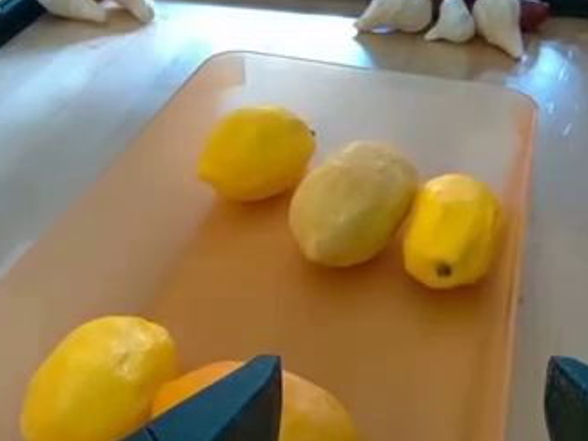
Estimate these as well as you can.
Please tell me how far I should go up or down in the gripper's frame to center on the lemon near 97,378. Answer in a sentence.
The up/down move of the end effector in its own frame that lines it up with the lemon near 97,378 is 4.5 cm down.
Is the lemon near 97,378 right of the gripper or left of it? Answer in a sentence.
In this image, the lemon near 97,378 sits on the gripper's left.
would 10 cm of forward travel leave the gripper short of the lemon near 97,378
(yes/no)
No
